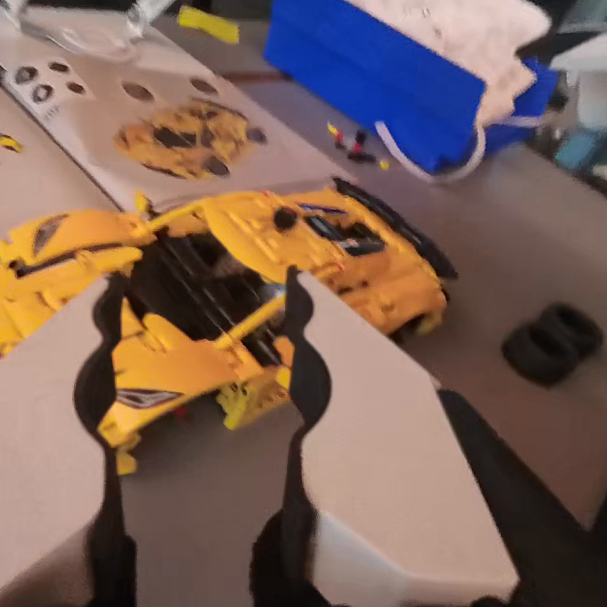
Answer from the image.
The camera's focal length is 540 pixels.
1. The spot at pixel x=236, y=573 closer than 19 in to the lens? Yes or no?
yes
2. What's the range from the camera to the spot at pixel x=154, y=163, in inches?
Around 15.3 in.
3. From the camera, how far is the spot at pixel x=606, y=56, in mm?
I'd say 319 mm.
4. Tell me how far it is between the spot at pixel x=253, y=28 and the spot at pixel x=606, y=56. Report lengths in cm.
The distance is about 57.7 cm.
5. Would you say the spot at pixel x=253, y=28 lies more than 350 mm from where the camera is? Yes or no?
yes
